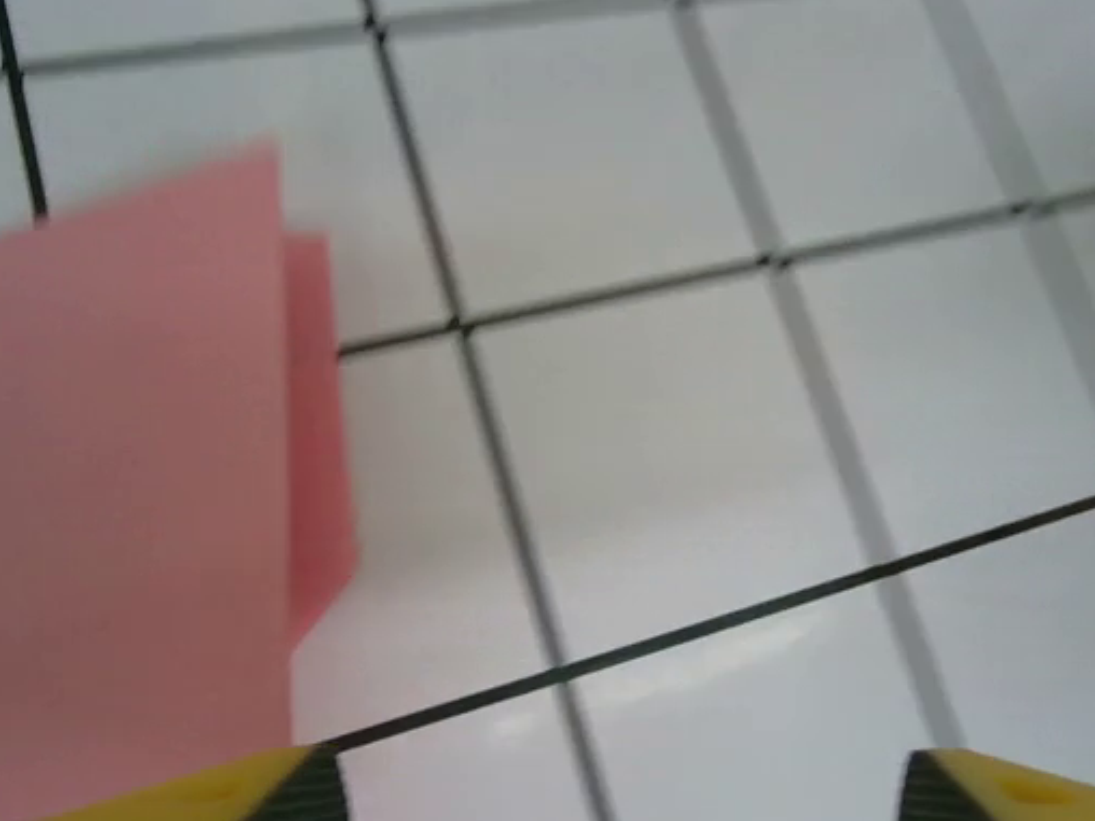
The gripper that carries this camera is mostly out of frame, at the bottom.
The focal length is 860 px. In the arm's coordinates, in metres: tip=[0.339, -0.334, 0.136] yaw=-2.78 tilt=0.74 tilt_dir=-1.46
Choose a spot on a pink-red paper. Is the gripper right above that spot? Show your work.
Pink-red paper: at (147, 541)
Going straight down, the gripper lands at: (506, 736)
Gap right in the picture ≈ -0.090 m
Gap up in the picture ≈ 0.046 m
Picture right, in the arm's axes = (cos(yaw), sin(yaw)) = (cos(-2.78), sin(-2.78)) = (-0.935, -0.354)
Picture up, in the arm's axes = (-sin(yaw), cos(yaw)) = (0.354, -0.935)
Move = gap right * picture right + gap up * picture up = -0.090 * (-0.935, -0.354) + 0.046 * (0.354, -0.935) = (0.100, -0.011) m
New position = tip + move = (0.339, -0.334) + (0.100, -0.011) = (0.439, -0.345) m
Length of the move = sqrt(0.100^2 + (-0.011)^2) = 0.101 m
Lined up (within 0.02 m)? 0.101 >= 0.02, so no
